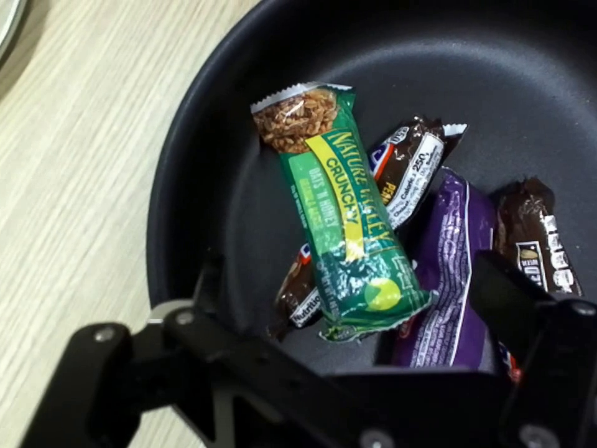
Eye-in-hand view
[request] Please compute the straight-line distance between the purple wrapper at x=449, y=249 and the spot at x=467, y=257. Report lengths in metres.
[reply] Looks like 0.008 m.
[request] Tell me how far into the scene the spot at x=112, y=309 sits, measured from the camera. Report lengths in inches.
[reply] About 9.4 in from the camera.
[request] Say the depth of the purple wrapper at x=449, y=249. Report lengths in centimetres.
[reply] Somewhere near 21.6 cm.
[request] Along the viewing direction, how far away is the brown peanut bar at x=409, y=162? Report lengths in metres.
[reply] Maybe 0.225 m.
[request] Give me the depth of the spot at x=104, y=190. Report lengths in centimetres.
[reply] The depth is 24.5 cm.
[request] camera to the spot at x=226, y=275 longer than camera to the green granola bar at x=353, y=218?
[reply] yep
